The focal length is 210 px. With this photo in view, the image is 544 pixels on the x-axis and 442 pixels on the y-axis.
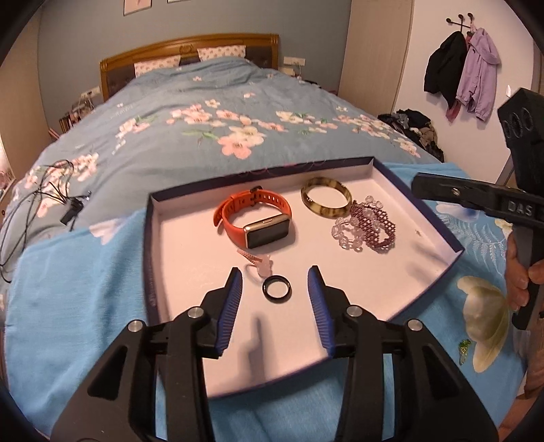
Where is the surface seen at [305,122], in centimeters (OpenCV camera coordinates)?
(11.2, -34.8, 69.3)

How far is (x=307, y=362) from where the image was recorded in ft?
0.40

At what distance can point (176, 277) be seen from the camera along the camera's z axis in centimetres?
15.8

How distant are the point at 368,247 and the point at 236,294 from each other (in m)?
0.15

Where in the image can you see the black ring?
(277,288)

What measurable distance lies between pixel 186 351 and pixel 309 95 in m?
1.17

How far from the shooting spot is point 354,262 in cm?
18.2

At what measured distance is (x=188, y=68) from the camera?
1279 mm

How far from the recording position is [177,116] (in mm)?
514

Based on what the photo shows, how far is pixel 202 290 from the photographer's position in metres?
0.15

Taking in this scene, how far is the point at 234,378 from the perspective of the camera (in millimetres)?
109

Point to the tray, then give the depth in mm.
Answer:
(442, 234), 191 mm

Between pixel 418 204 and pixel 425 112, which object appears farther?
pixel 425 112

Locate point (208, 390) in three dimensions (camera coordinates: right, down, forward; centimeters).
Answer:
(-4.4, 11.5, 10.0)

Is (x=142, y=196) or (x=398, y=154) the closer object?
(x=142, y=196)

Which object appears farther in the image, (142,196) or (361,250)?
(142,196)

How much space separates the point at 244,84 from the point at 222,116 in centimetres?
82.2

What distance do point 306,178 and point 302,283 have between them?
132mm

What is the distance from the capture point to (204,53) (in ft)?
4.39
